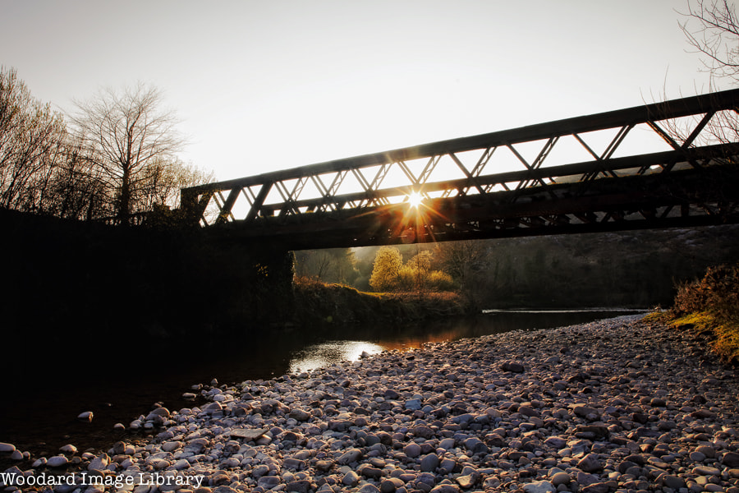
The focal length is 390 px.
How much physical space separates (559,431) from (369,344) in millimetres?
13278

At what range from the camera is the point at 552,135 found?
45.4 ft

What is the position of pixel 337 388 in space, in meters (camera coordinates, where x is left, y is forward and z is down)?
(0.69, 8.47, 3.09)

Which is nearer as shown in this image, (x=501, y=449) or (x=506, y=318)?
(x=501, y=449)

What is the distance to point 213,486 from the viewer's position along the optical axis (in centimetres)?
443

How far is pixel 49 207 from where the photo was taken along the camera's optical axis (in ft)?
54.4

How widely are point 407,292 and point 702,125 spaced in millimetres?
29105

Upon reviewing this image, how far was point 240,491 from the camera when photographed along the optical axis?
4.23 meters

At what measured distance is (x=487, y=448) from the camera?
4891 millimetres

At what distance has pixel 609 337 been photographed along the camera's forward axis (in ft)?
46.0

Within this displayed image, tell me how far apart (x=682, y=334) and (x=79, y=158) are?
2700cm

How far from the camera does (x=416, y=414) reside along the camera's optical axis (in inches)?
249

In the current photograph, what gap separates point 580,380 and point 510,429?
3.14 metres

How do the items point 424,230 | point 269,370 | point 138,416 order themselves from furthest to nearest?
1. point 424,230
2. point 269,370
3. point 138,416

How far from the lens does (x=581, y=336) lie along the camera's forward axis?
14.9 meters

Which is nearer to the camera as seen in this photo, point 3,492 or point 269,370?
point 3,492

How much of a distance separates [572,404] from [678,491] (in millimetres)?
2556

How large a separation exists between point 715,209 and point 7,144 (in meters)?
28.7

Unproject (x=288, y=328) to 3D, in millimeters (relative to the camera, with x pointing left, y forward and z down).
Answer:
(5358, 25750, 5412)

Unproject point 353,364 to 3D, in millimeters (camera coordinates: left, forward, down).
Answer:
(486, 11797, 3576)

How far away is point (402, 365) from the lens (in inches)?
429

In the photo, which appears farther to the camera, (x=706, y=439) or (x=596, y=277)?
(x=596, y=277)

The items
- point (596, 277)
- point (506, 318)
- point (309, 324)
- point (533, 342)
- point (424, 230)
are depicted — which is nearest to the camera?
point (533, 342)
